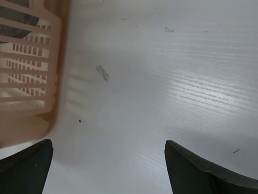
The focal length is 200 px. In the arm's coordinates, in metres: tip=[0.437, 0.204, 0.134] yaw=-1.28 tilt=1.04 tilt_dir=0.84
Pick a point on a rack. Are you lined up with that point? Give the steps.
Rack: at (53, 65)
Spot straight below the gripper: (174, 132)
Offset right in the picture ≈ -0.213 m
Offset up in the picture ≈ 0.104 m
Picture right, in the arm's axes = (cos(yaw), sin(yaw)) = (cos(-1.28), sin(-1.28)) = (0.287, -0.958)
Picture up, in the arm's axes = (-sin(yaw), cos(yaw)) = (0.958, 0.287)
Move = offset right * picture right + offset up * picture up = -0.213 * (0.287, -0.958) + 0.104 * (0.958, 0.287) = (0.039, 0.234) m
New position = tip + move = (0.437, 0.204) + (0.039, 0.234) = (0.476, 0.438) m
Length of the move = sqrt(0.039^2 + 0.234^2) = 0.237 m
Lined up (within 0.02 m)? 0.237 >= 0.02, so no
